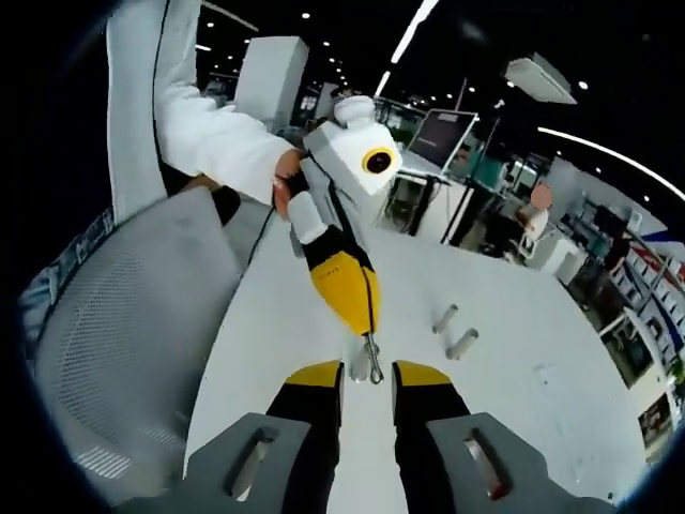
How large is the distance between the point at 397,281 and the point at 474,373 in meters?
0.237

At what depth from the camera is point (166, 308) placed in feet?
0.678

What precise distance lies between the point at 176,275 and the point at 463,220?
2.293 m

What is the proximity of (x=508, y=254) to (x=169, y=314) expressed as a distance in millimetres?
2945

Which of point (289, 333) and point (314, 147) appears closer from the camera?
point (314, 147)

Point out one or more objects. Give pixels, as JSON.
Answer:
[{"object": "cotter pin", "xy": [374, 359]}]

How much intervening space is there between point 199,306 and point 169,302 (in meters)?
0.054

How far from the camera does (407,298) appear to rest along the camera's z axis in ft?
1.377

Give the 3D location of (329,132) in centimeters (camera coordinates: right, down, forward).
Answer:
(-2.2, -10.5, 16.2)

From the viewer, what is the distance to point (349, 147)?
16.1 cm

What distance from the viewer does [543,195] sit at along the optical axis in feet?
6.274

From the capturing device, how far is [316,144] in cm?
16.4

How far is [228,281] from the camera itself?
32.7 centimetres

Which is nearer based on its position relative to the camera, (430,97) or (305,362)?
(305,362)

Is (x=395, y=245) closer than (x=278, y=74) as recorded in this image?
Yes

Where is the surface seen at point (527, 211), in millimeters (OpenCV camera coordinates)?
(2120, -629, 2193)

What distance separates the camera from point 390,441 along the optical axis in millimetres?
201

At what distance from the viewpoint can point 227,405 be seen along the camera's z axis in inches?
7.43
